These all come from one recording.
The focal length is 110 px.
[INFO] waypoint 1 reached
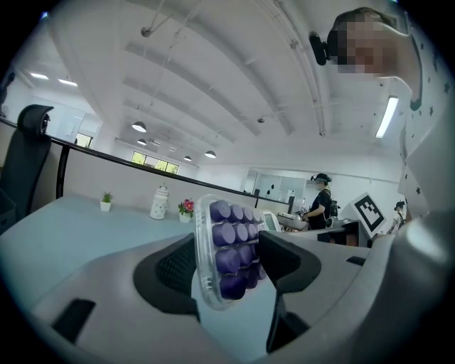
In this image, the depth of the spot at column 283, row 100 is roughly 2.34 meters.
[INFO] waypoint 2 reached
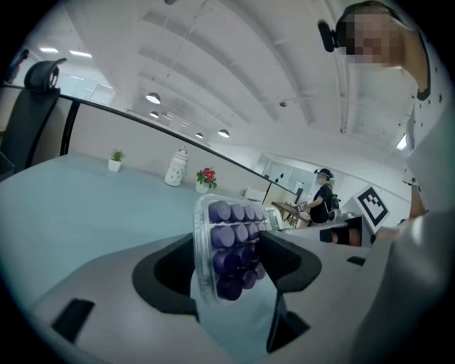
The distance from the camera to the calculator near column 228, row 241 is 0.09 meters.
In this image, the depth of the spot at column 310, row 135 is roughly 2.98 meters.
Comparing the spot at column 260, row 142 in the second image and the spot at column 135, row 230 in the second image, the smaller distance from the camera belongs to the spot at column 135, row 230 in the second image.
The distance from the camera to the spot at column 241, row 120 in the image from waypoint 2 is 4.70 meters.
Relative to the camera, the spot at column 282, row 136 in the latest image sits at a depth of 3.70 meters.
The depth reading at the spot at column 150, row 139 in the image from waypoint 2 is 0.46 meters.
